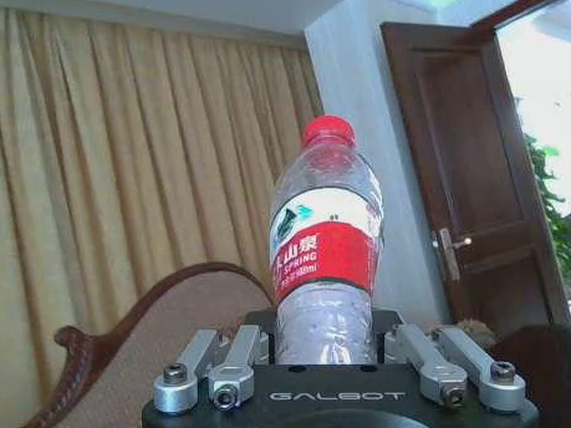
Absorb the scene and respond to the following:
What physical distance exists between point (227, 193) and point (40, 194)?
0.957m

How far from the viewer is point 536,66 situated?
8.661ft

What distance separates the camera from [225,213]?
2644 mm

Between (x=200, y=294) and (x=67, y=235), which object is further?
(x=67, y=235)

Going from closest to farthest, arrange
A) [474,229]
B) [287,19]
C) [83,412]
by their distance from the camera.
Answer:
[83,412]
[474,229]
[287,19]

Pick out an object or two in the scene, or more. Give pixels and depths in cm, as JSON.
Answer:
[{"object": "curtain", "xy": [85, 178], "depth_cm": 222.6}, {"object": "dark door", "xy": [458, 178], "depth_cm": 234.1}]

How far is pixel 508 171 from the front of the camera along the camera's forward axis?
2523mm

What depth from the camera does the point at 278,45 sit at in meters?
3.163

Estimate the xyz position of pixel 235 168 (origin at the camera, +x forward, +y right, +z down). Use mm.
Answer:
(2761, -279, -255)

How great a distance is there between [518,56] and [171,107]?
6.376 ft

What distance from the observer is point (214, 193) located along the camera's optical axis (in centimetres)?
262.6

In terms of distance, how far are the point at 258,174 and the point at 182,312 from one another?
1272mm

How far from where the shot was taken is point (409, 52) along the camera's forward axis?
7.688ft

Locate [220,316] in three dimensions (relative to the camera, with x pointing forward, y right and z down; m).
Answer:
(1.786, -0.234, 0.372)

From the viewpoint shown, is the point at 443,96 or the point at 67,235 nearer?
the point at 67,235

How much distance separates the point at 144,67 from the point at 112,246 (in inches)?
37.62

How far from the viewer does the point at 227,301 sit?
72.31 inches

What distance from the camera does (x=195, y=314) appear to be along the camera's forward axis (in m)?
1.751
